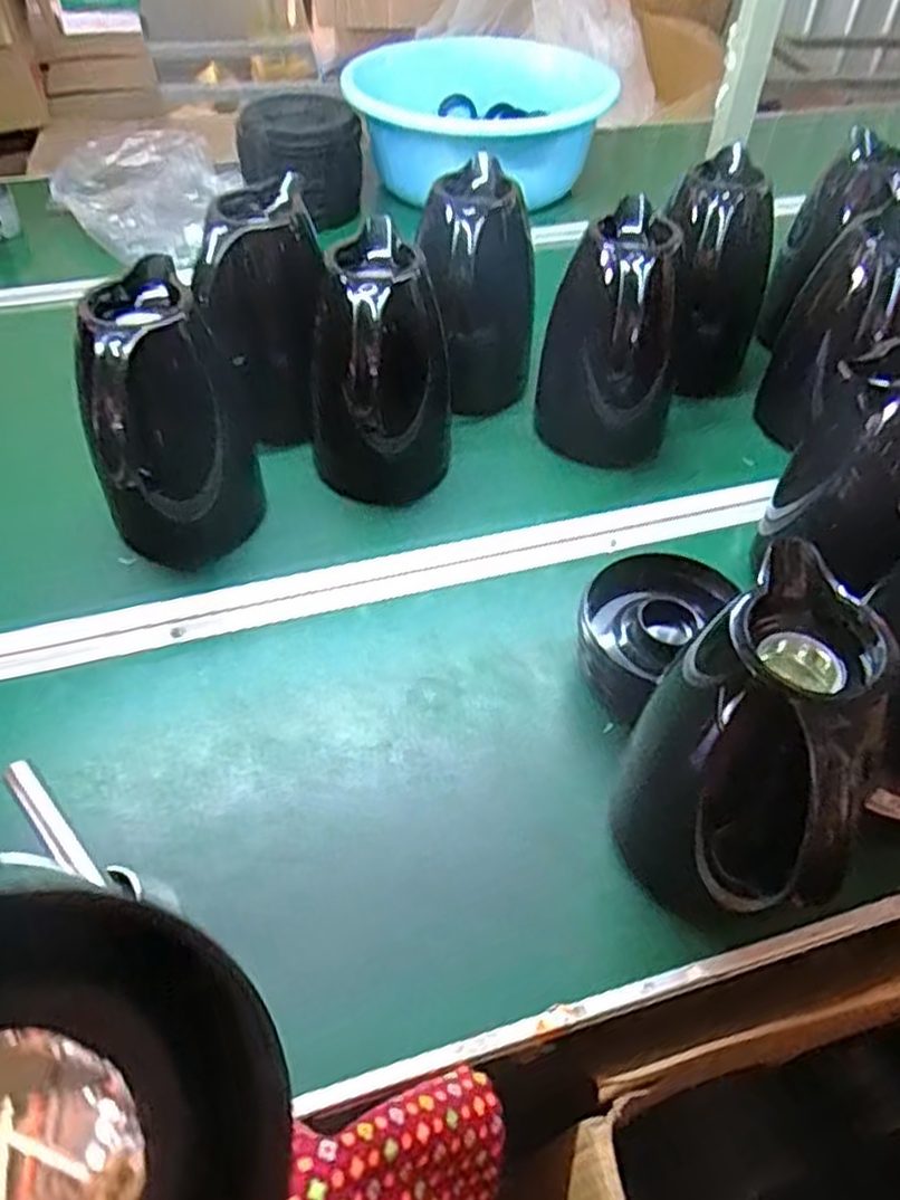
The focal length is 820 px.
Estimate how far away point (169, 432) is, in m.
0.597
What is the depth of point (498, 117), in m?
1.104
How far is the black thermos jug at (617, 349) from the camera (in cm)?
75.4
